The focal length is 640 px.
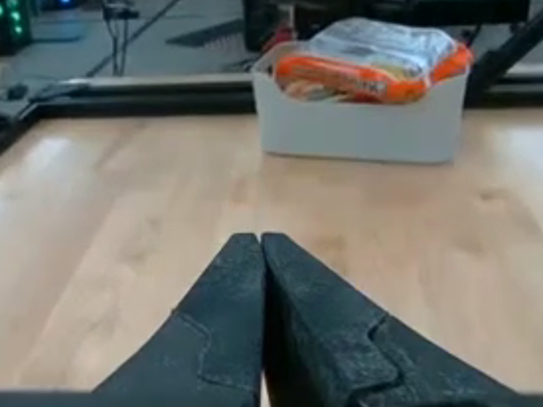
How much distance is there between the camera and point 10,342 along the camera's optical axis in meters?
0.37

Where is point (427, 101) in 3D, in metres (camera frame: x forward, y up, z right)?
(0.561, 0.088, 0.132)

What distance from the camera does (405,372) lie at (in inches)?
2.55

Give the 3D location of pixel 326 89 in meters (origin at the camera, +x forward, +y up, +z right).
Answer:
(0.582, 0.103, 0.048)

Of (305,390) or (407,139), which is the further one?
(407,139)

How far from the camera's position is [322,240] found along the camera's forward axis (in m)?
0.47

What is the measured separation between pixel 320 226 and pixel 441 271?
0.322 feet

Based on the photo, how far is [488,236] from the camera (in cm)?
47.1

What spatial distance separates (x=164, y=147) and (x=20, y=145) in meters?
0.17

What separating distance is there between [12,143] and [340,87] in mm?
366

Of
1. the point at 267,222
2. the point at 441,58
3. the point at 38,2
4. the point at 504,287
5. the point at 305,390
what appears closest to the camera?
the point at 305,390

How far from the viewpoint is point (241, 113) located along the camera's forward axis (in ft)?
2.42

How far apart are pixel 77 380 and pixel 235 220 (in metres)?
0.20

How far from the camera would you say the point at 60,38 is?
15.603 feet

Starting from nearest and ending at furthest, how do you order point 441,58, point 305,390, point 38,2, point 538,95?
point 305,390 < point 441,58 < point 538,95 < point 38,2

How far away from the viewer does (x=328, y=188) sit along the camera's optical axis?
55.0 cm

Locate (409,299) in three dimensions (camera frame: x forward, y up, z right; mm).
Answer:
(406, -58, 83)

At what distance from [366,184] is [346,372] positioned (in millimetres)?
498

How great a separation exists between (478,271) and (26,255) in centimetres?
31.7

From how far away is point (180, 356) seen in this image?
6.6cm

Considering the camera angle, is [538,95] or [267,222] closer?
[267,222]

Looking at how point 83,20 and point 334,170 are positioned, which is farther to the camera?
point 83,20

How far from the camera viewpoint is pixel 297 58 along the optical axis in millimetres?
572
